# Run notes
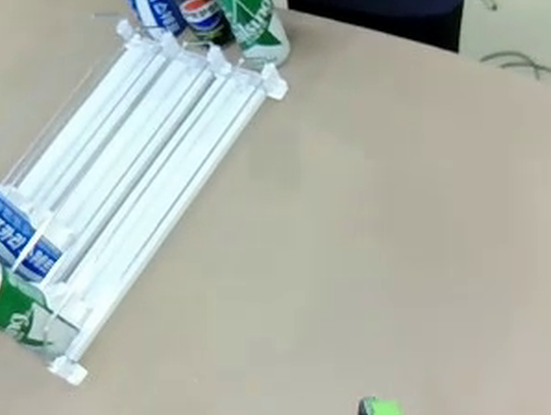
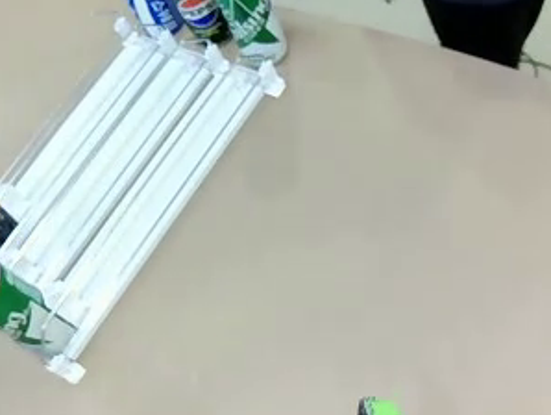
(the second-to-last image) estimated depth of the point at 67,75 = 0.835 metres
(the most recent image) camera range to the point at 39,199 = 0.732 metres
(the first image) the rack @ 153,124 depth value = 0.741 metres
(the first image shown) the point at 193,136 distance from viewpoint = 0.717 metres
